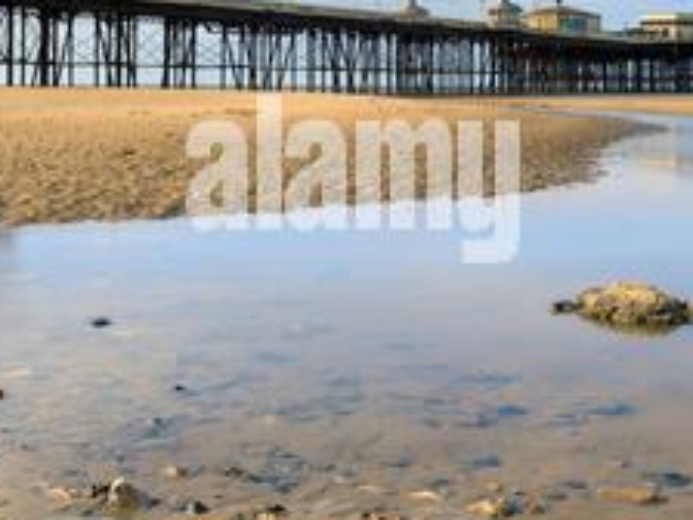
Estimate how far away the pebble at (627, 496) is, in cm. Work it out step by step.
Edges: (599, 496), (662, 494)
Real span ≈ 27.3 cm
Span in pixels = √((662 − 599)² + (496 − 494)²) = 63 px
Focal length ≈ 1240 px
Depth = focal length × real span / span in pixels = 1240 × 27.3 / 63 = 537.3 cm
